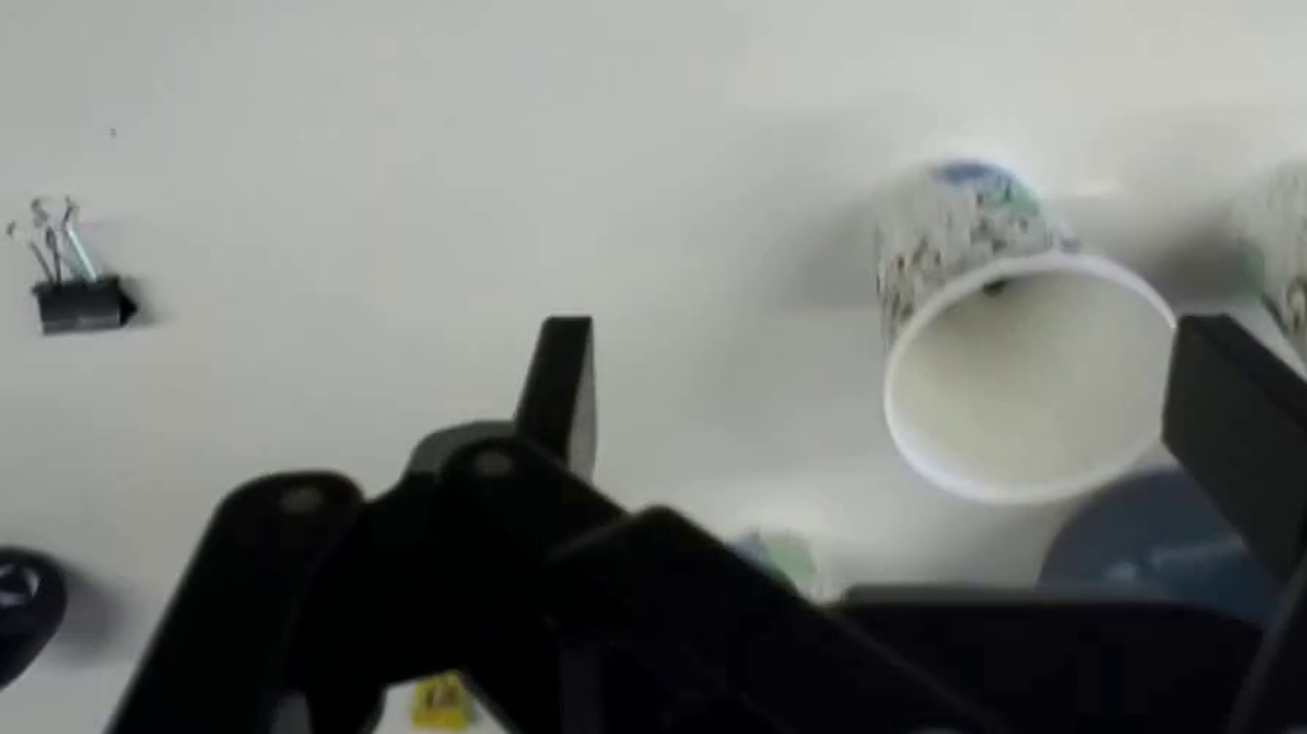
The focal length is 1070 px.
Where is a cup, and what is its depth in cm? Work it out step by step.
Location: (1026, 325)
Edges: (1020, 182), (1033, 502)
Span in pixels = √((1033 − 1020)² + (502 − 182)²) = 320 px
True span ≈ 10.5 cm
Depth = focal length × true span ÷ span in pixels = 1070 × 10.5 ÷ 320 = 35.1 cm
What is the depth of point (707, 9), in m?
0.380
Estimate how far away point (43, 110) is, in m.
0.399
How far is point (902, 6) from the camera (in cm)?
37.8
